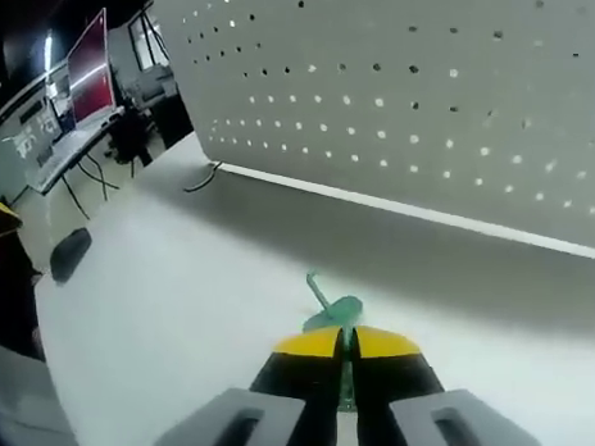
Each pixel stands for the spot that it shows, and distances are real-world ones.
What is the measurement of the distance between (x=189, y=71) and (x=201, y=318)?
0.260 metres

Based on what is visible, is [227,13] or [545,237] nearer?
[545,237]

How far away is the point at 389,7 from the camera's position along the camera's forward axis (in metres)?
0.115

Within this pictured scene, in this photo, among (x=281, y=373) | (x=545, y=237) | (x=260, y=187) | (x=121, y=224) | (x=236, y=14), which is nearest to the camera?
(x=281, y=373)

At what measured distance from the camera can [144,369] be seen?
0.176 meters

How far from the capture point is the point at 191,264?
0.250m

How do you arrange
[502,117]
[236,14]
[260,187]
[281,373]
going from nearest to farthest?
1. [281,373]
2. [502,117]
3. [236,14]
4. [260,187]

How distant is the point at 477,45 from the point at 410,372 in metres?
0.161

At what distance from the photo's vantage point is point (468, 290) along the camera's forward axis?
16.0 cm

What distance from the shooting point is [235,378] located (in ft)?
0.531

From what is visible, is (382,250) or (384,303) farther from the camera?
(382,250)

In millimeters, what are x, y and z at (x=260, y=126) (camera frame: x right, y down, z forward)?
(-39, -95, 258)

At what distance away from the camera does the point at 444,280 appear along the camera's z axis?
17.2 centimetres

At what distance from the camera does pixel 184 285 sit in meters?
0.233

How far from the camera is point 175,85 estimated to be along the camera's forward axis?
228.9 centimetres

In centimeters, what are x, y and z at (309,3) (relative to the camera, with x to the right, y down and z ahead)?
(0.1, -14.7, 13.9)

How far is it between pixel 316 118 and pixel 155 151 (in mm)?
3391

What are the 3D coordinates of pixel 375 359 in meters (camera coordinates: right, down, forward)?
(0.023, 0.044, 0.077)

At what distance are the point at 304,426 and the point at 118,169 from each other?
12.575 feet

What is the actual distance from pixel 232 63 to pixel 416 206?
0.213 m

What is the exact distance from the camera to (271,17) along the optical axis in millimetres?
163

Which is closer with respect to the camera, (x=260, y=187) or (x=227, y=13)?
(x=227, y=13)

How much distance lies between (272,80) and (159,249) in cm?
21.3
